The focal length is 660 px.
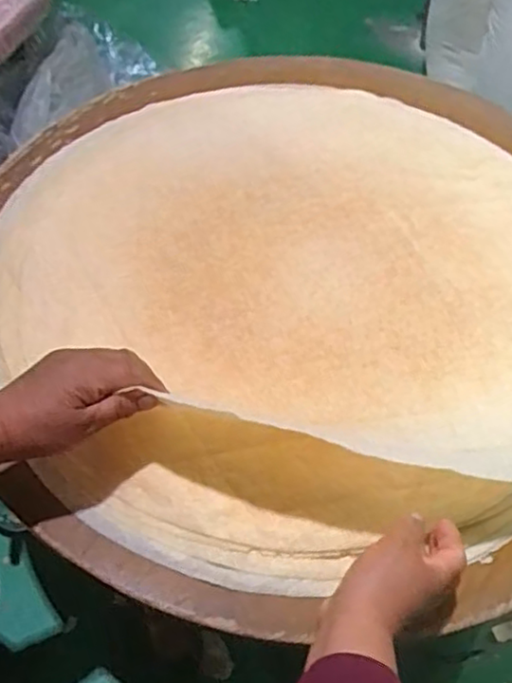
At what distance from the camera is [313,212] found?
76.6cm

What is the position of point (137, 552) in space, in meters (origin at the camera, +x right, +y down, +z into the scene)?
(-0.100, 0.178, 0.539)

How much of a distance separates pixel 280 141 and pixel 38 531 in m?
0.539

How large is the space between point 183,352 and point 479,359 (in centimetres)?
29.3

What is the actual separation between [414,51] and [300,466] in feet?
4.160

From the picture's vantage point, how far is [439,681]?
30.60 inches

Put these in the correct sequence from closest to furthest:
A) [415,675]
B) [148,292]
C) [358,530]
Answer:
1. [358,530]
2. [148,292]
3. [415,675]

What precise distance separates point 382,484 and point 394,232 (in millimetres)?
309

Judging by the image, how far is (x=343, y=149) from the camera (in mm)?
828

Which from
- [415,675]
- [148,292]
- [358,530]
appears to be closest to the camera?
[358,530]

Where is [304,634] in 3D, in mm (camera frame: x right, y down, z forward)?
(39, 234, 503)

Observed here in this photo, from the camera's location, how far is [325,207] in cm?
77.0

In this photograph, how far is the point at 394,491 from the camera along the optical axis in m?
0.557

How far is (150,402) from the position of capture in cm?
52.0

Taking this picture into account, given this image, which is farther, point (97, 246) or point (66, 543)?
point (97, 246)

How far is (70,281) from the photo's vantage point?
0.692 meters

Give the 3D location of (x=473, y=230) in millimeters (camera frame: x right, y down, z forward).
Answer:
(242, -119, 751)

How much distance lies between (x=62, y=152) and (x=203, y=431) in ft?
1.442

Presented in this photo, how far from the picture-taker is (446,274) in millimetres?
713

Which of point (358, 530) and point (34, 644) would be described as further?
point (34, 644)

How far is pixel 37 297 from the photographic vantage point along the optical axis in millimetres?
678

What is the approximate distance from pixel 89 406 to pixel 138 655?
1.498ft

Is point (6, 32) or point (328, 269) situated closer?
point (328, 269)
